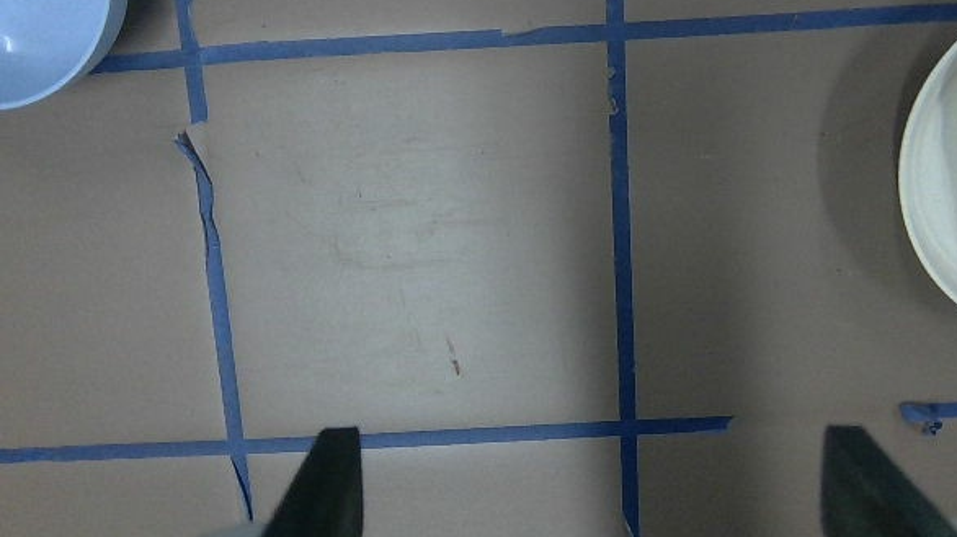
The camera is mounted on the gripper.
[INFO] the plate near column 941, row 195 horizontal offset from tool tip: 222 mm right
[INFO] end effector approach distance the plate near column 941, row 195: 278 mm
